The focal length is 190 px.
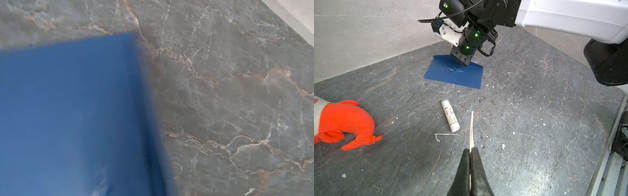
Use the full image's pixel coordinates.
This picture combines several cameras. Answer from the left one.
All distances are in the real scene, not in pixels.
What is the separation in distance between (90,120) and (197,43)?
9.6 centimetres

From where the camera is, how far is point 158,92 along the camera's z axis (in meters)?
0.139

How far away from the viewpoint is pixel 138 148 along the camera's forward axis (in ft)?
0.413

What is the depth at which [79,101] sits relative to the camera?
0.404 ft

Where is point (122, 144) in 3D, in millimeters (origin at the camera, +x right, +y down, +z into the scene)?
(-22, 29, 124)

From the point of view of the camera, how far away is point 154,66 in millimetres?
141

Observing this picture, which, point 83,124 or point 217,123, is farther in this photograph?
point 217,123

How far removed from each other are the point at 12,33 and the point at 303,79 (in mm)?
233

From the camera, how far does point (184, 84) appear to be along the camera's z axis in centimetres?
14.4

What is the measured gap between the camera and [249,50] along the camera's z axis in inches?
6.43

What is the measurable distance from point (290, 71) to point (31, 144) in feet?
0.696

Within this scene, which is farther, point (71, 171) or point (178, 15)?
point (178, 15)

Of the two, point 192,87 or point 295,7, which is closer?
point 192,87

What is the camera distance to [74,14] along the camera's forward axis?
0.442ft

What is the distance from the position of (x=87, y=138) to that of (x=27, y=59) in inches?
2.15

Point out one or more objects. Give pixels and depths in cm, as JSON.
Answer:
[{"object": "envelope", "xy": [50, 137], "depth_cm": 11.7}]

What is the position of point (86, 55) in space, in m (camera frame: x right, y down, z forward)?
(-0.044, -0.024, 0.129)

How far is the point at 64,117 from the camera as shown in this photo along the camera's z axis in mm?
120
